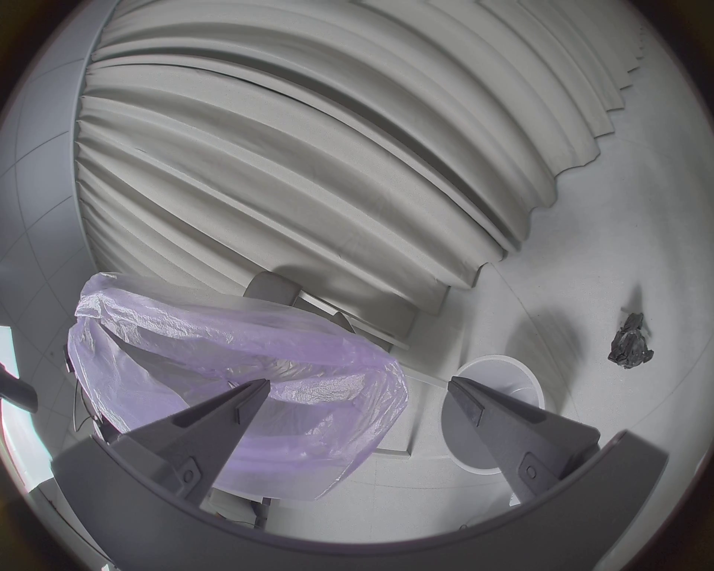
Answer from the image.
**Question:** Tell me how far into the scene the spot at pixel x=486, y=187 sits, measured from the camera.
**Answer:** 496 millimeters

**Question:** Find out if the spot at pixel x=214, y=173 is farther than 1000 millimeters from the camera
**Answer:** Nope

**Question:** i need the depth for the spot at pixel x=482, y=146
**Answer:** 462 millimeters

